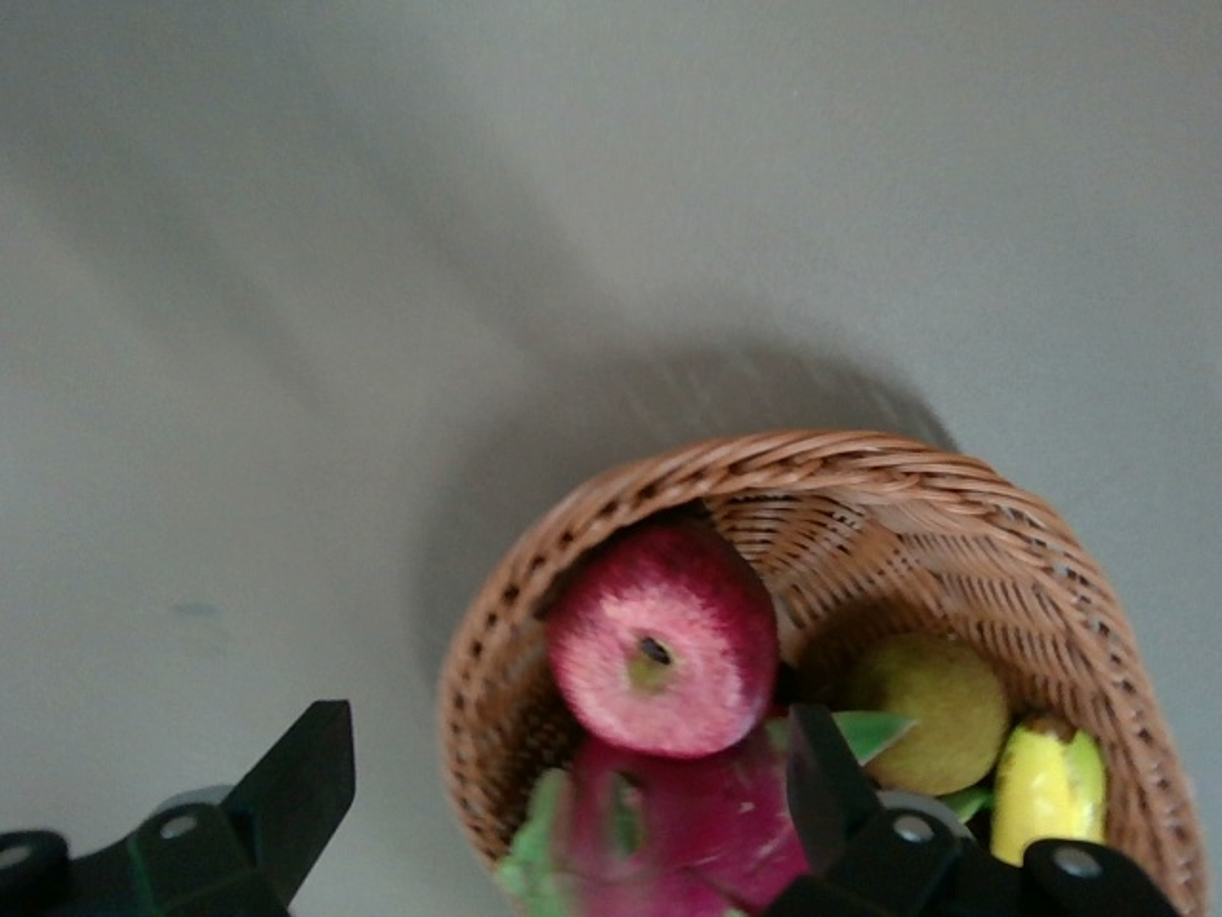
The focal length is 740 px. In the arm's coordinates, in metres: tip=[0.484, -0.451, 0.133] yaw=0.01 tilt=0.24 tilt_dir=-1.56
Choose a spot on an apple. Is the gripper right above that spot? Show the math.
Apple: pixel (661, 642)
Spot straight below the gripper: (582, 607)
Gap right in the picture ≈ 0.023 m
Gap up in the picture ≈ -0.009 m
Picture right, in the arm's axes = (cos(yaw), sin(yaw)) = (cos(0.01), sin(0.01)) = (1.000, 0.010)
Picture up, in the arm's axes = (-sin(yaw), cos(yaw)) = (-0.010, 1.000)
Move = gap right × picture right + gap up × picture up = 0.023 × (1.000, 0.010) + (-0.009) × (-0.010, 1.000) = (0.023, -0.009) m
New position = tip + move = (0.484, -0.451) + (0.023, -0.009) = (0.507, -0.460) m
Length of the move = √(0.023² + (-0.009)²) = 0.025 m
Lined up (within 0.02 m)? 0.025 ≥ 0.02, so no
